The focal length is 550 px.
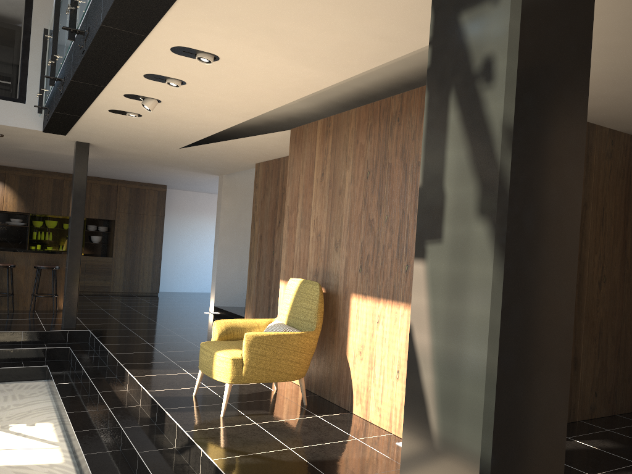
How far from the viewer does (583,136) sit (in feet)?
2.67

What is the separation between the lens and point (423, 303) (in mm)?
851

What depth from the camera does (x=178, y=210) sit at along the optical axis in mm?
14447

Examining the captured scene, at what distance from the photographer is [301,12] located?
3032 millimetres

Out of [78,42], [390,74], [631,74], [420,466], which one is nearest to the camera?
[420,466]

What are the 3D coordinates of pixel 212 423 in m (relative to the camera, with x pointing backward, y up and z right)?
(-4.19, -1.37, -0.80)

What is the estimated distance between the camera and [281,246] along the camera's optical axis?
25.7 ft

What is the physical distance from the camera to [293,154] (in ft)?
19.5

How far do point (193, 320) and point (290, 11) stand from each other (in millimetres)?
7343

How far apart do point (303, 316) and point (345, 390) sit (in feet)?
2.44

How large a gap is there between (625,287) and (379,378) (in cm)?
268

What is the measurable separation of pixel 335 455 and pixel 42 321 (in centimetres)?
633

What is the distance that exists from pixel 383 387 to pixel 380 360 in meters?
0.21

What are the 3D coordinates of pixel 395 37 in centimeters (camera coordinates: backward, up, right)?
(-329, 125, 48)

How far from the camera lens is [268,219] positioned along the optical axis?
8250 mm

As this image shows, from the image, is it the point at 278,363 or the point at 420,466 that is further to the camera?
the point at 278,363

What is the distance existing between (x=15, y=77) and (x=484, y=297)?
97.3ft

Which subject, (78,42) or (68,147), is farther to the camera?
(68,147)

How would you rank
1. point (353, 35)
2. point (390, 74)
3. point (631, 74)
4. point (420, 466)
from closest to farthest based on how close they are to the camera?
1. point (420, 466)
2. point (353, 35)
3. point (631, 74)
4. point (390, 74)

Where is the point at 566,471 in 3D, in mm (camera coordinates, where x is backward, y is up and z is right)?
(-3710, -1541, 1701)

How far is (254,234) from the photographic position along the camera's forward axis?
866 cm

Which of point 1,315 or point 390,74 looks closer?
point 390,74

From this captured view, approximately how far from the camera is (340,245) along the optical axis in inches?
199
